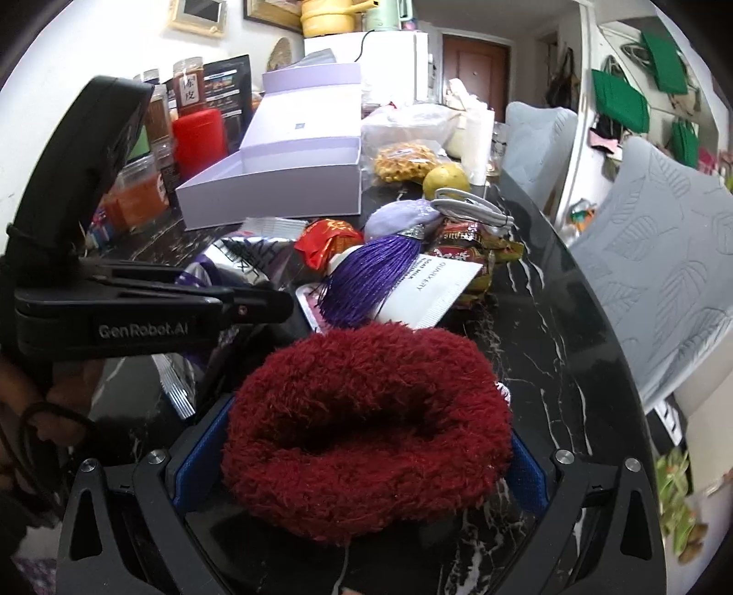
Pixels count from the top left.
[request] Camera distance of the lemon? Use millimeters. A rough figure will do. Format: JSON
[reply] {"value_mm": 267}
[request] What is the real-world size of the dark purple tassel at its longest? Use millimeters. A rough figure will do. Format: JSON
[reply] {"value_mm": 66}
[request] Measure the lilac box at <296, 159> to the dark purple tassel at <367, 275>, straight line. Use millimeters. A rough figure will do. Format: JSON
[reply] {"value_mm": 397}
